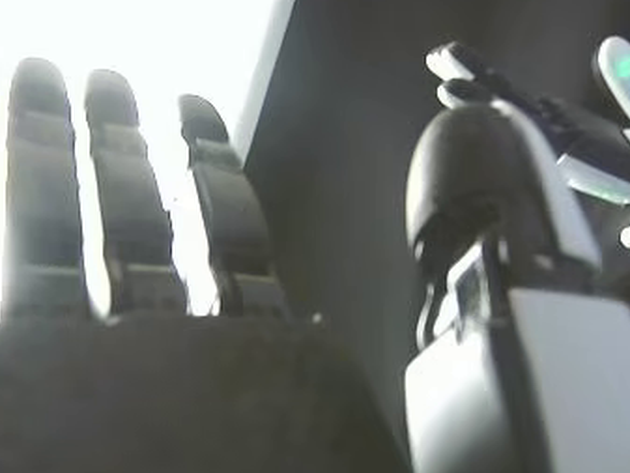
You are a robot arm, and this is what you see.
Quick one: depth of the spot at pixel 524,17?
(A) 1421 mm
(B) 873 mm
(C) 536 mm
B
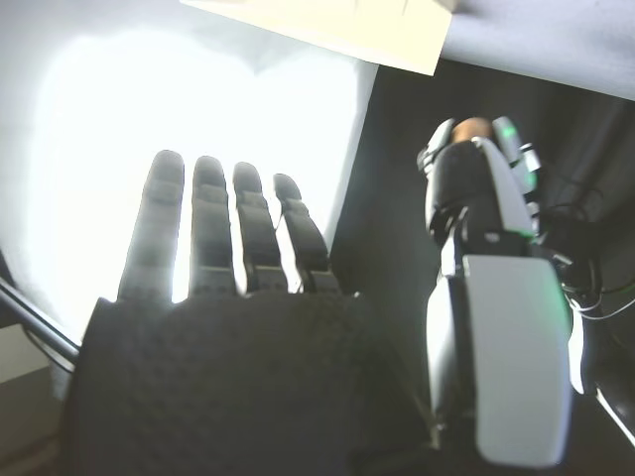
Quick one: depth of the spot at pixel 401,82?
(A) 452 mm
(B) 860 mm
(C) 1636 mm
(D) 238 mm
B
